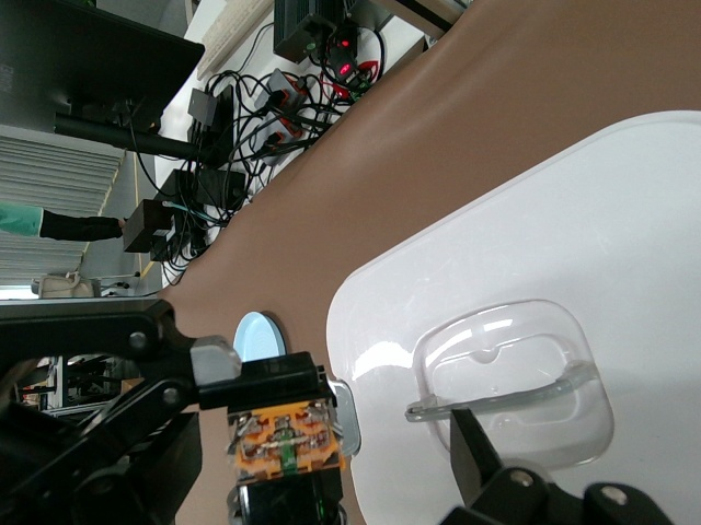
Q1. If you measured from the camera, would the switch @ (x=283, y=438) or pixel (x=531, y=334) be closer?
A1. The switch @ (x=283, y=438)

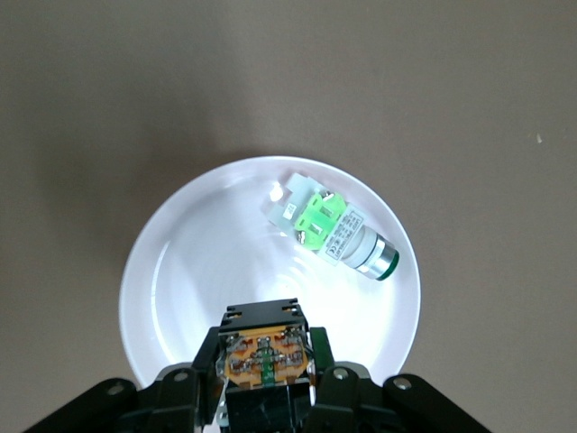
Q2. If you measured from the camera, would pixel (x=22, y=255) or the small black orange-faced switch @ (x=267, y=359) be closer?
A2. The small black orange-faced switch @ (x=267, y=359)

